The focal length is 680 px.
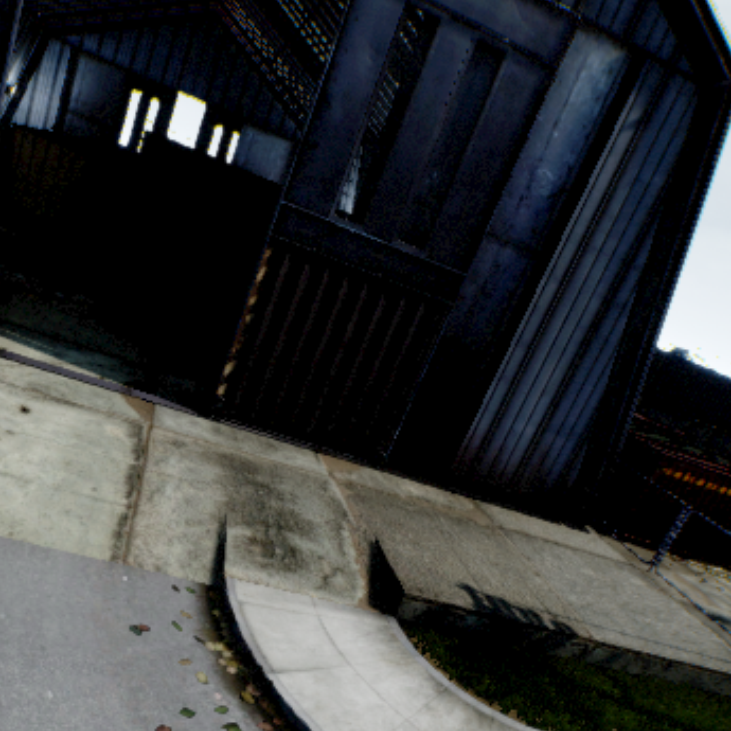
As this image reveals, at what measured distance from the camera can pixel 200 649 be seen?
8.44 m

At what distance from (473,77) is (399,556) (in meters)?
10.1

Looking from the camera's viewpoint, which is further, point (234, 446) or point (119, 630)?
point (234, 446)

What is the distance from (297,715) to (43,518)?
4927mm

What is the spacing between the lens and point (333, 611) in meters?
10.4

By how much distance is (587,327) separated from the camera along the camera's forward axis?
1775 centimetres

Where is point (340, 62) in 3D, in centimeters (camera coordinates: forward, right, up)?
(1458, -61, 589)

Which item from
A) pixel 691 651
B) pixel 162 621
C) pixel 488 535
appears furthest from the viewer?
pixel 488 535

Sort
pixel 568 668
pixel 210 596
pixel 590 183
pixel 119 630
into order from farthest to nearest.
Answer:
1. pixel 590 183
2. pixel 568 668
3. pixel 210 596
4. pixel 119 630

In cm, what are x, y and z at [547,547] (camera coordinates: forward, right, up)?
(1636, 431, -448)

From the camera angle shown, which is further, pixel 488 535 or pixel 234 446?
pixel 488 535

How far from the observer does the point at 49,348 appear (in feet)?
52.2

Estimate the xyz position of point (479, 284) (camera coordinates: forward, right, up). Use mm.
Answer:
(16718, 2585, 1728)

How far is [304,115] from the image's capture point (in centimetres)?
5721

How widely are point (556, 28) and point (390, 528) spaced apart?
10.8 m

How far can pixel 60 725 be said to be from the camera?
631cm

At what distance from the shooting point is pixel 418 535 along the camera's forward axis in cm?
1376

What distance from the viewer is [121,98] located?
55.8 meters

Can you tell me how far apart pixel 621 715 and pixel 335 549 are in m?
5.42

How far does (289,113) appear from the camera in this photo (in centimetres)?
5945

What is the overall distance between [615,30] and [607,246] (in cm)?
441

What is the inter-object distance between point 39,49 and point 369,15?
49477 millimetres

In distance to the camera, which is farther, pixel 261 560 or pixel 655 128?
pixel 655 128
